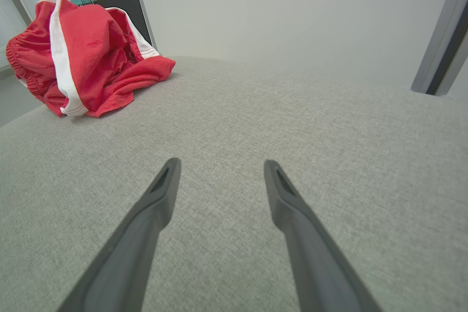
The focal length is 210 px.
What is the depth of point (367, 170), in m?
0.16
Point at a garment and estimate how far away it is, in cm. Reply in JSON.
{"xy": [82, 56], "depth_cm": 26.8}
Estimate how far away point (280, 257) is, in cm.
12.1
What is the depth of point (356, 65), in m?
0.53
